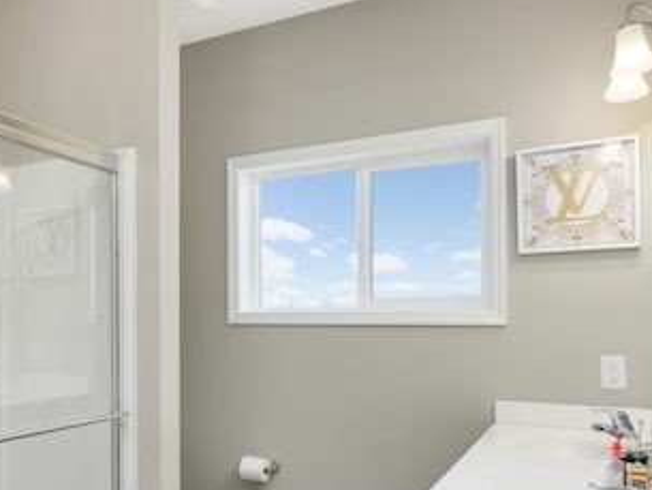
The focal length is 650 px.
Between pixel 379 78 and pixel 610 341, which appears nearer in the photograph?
pixel 610 341

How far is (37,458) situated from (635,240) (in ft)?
6.54

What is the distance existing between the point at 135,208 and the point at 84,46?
61 centimetres

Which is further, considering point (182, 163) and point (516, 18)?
point (182, 163)

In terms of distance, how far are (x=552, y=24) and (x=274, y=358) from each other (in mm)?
1593

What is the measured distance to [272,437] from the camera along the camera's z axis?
8.84ft

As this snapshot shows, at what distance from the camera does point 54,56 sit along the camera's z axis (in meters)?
2.21

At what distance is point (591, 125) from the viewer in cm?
239

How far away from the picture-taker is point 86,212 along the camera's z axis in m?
1.93

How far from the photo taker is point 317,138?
2.79 meters

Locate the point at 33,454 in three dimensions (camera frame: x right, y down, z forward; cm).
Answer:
(-83, 59, 168)

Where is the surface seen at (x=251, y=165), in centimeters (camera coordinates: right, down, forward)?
(-34, -34, 288)

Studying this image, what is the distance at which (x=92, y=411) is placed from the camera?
189cm

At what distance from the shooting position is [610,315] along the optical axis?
7.59 feet

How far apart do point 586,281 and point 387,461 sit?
959 mm

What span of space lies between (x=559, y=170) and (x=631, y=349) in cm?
64

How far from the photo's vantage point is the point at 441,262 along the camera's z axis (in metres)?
2.67

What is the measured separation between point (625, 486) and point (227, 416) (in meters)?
1.64

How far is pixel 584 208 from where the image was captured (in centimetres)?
235

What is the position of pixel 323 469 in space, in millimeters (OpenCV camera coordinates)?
(-14, 926, 2605)

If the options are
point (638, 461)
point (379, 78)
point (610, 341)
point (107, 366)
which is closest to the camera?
point (638, 461)

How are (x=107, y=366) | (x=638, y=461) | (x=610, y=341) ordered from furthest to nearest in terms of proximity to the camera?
(x=610, y=341) > (x=107, y=366) > (x=638, y=461)

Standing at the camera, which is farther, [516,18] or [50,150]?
[516,18]
